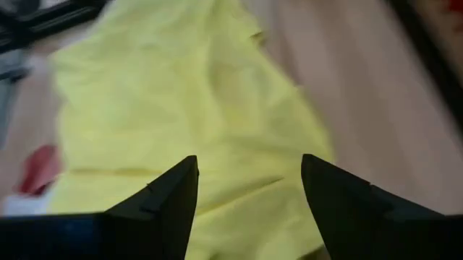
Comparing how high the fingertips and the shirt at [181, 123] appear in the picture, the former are lower.
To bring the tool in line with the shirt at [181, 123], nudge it left.
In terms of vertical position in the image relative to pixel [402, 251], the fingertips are further up.
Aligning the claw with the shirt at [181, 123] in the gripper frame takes 7.7cm left and 4.8cm down.
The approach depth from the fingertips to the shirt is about 20.5cm.
